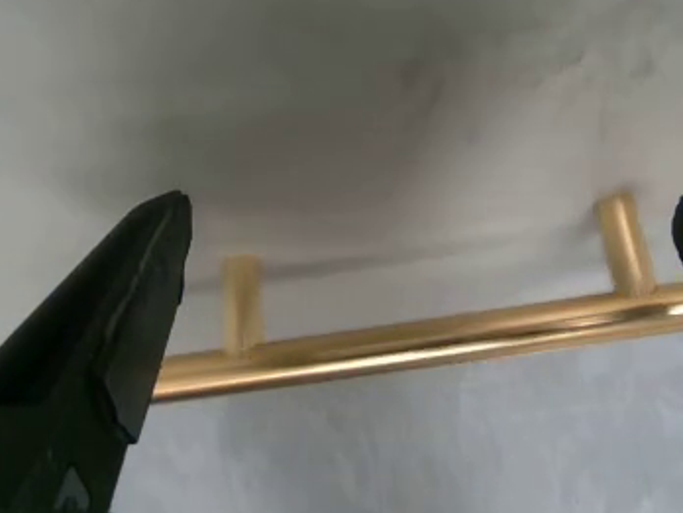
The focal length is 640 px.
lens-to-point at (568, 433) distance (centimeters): 55.0
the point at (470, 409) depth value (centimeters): 56.6
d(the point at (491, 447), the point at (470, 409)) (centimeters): 3.7
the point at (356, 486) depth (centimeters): 55.6
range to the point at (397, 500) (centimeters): 56.0
